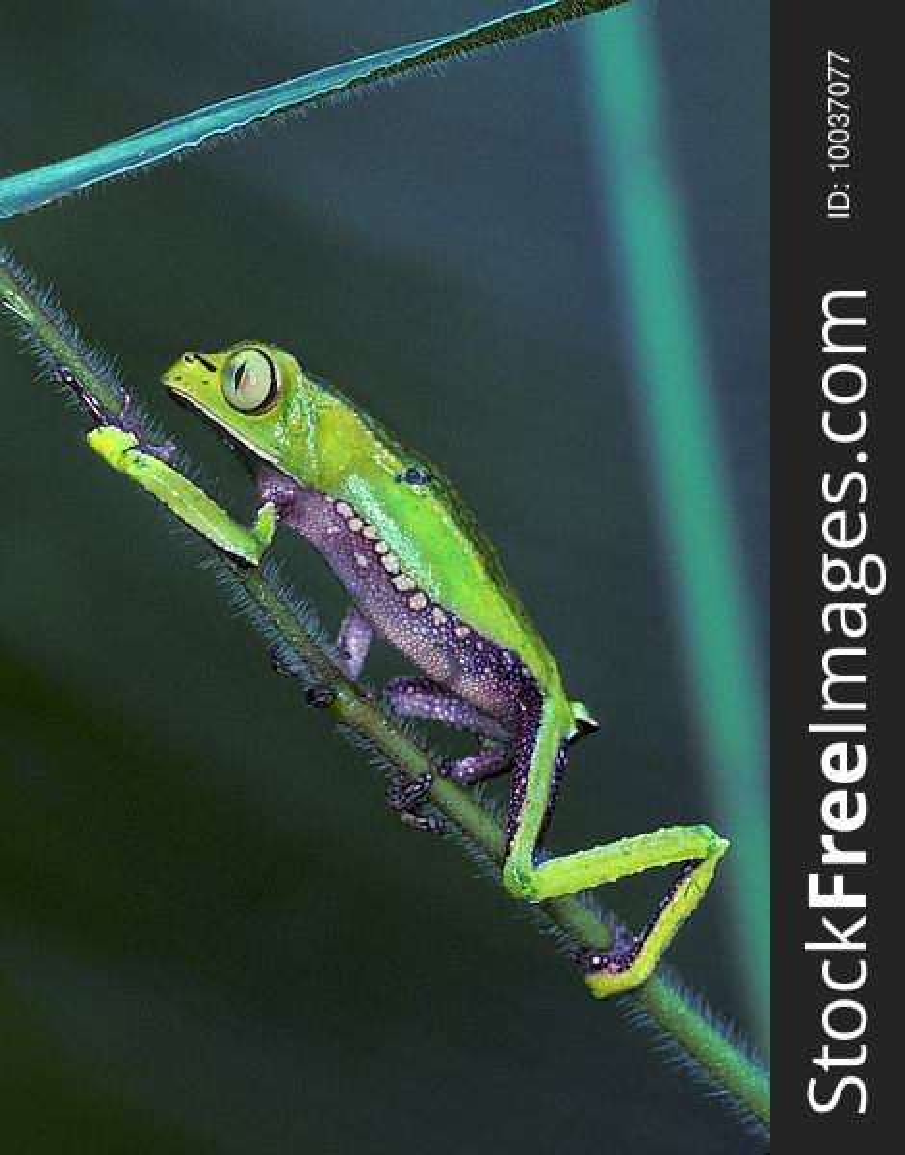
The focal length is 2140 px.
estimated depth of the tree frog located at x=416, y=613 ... 23.5 cm
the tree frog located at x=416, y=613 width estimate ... 2.0 cm
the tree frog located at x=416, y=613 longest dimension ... 8.2 cm
